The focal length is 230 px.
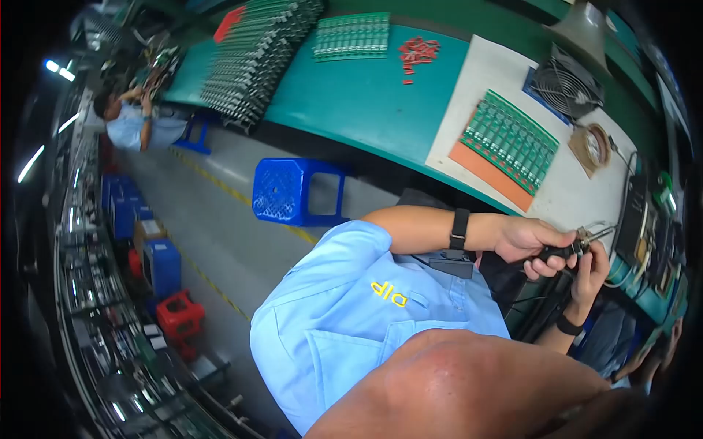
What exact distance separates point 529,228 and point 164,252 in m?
2.607

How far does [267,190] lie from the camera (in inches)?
33.80

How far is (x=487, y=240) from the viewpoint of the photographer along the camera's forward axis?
298 mm

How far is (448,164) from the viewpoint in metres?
0.350

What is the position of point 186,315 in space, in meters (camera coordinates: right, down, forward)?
(-1.566, 0.902, 1.461)

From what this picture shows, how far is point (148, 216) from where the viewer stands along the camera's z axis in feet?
5.222

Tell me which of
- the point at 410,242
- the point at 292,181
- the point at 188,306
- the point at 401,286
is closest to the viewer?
the point at 401,286

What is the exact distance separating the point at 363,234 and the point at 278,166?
25.15 inches

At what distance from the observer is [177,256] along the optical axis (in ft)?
5.620

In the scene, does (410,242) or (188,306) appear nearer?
(410,242)

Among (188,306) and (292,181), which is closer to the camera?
(292,181)

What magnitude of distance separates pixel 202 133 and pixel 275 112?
150.1 cm

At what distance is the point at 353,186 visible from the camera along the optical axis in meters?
1.204

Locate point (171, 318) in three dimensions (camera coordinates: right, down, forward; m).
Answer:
(-1.617, 0.886, 1.294)

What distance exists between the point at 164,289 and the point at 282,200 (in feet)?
6.278

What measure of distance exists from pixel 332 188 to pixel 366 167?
0.222 meters

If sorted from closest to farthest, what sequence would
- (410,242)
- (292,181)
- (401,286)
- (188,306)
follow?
(401,286) < (410,242) < (292,181) < (188,306)

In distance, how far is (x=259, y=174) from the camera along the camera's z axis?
0.860 meters

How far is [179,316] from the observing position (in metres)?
1.394

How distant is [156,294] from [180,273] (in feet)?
1.221

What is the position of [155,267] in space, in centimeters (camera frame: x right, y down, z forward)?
(-188.3, 47.4, 142.3)

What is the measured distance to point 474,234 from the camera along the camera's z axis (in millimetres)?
307

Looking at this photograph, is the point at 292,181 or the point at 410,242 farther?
the point at 292,181
